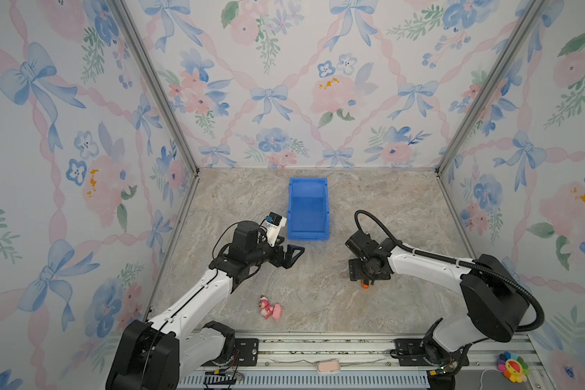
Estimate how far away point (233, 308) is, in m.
0.84
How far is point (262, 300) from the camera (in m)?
0.82
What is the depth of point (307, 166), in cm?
124.2
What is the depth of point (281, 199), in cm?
111.8
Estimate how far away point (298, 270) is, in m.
0.92
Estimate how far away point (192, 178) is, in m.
1.26
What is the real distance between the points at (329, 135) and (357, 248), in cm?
56.7
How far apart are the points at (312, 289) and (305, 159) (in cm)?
59.9
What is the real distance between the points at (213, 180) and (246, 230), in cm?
63.2
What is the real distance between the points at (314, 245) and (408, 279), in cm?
34.6
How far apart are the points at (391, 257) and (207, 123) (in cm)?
88.1
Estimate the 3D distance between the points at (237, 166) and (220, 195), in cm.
19.4
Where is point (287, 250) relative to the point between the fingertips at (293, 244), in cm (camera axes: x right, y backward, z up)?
-1.3, 9.1, 0.0
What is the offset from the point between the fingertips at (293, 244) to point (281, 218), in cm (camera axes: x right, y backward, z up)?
-3.1, 8.0, 8.8
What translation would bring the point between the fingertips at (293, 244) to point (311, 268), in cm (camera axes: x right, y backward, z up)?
5.9, -9.8, -10.6
